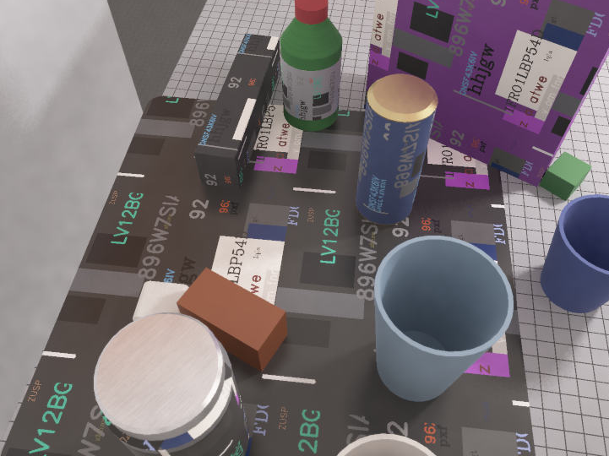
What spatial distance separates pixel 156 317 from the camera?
30.3 centimetres

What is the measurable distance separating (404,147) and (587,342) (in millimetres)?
214

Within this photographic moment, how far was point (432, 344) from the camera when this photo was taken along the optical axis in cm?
43.2

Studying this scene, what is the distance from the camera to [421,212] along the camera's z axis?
20.23 inches

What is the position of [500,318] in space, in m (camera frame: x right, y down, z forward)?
(0.120, 0.056, 0.336)

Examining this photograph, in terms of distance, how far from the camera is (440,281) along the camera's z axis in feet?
1.272

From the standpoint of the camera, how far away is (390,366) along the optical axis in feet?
1.217

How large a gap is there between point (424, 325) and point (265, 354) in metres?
0.126

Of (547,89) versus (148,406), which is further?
(547,89)

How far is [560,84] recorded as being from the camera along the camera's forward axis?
445 millimetres

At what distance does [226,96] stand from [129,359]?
1.062 feet

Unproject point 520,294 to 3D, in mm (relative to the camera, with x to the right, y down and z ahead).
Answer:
(182, 56, 462)

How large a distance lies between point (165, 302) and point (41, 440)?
128 millimetres

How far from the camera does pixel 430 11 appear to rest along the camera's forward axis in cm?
47.0

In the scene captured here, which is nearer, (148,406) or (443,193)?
(148,406)

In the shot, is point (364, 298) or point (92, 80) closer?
point (364, 298)

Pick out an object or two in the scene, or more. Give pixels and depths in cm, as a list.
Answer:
- cup (436,313): 41.4 cm
- block (236,317): 40.7 cm
- box (239,112): 53.0 cm
- bottle (311,65): 51.1 cm

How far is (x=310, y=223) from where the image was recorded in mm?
507
